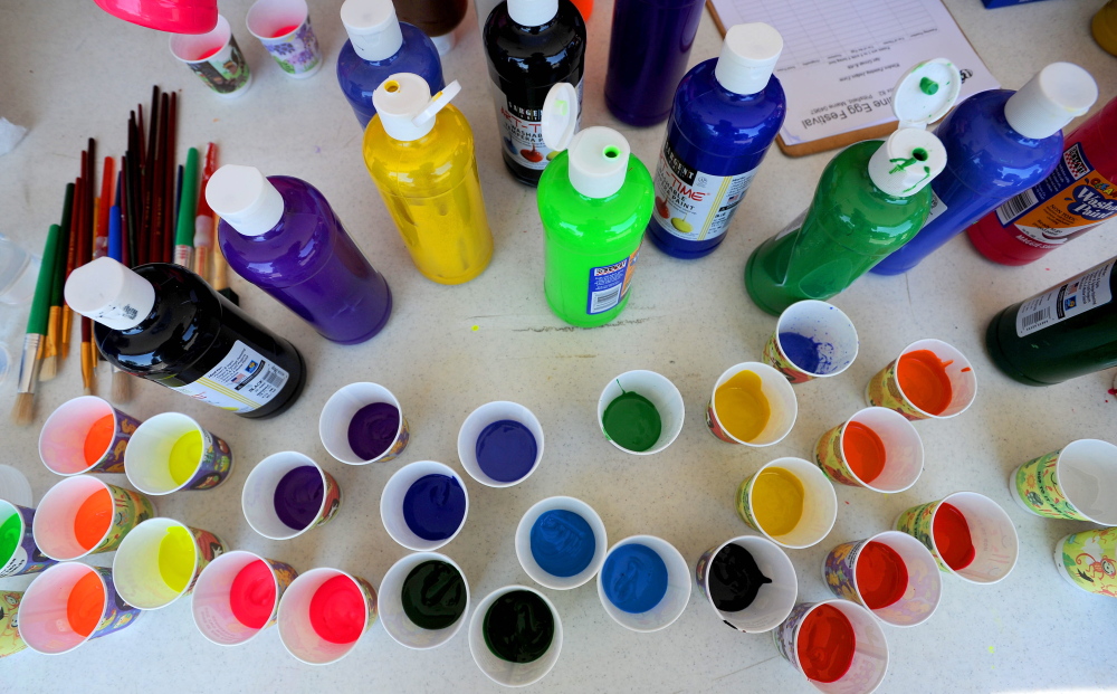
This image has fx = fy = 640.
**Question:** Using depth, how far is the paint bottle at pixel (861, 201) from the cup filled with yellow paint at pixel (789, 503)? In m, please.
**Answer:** 0.189 m

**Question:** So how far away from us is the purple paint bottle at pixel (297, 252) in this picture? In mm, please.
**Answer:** Its depth is about 363 mm.

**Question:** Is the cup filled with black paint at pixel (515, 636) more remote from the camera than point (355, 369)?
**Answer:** No.

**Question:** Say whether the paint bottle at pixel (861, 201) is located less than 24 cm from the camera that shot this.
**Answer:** No.

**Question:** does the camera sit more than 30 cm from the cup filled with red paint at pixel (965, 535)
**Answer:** Yes.

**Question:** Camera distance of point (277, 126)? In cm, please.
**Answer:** Roughly 53.1 cm.

